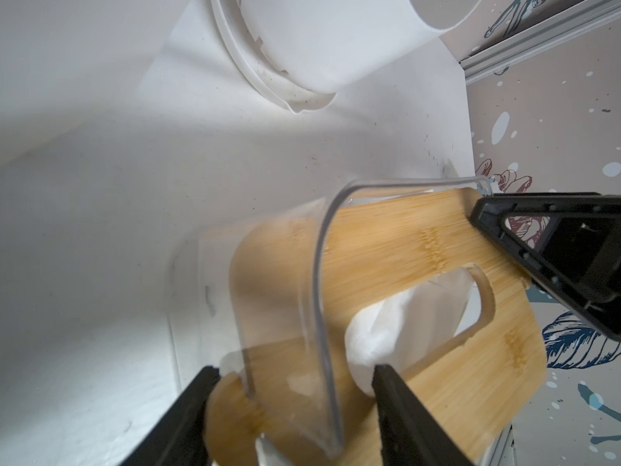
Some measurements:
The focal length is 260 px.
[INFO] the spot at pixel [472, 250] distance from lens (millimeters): 145
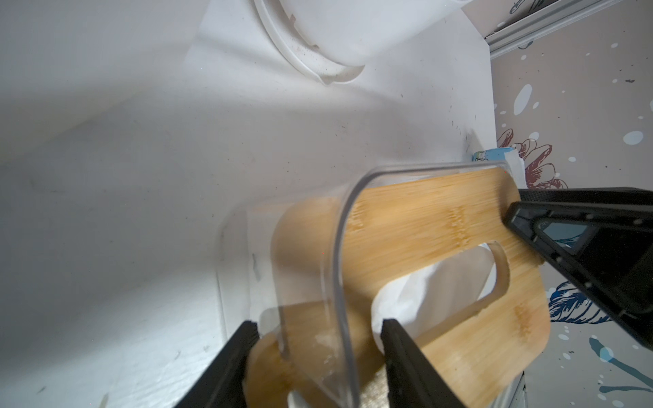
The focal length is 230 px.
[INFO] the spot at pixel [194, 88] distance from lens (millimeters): 131
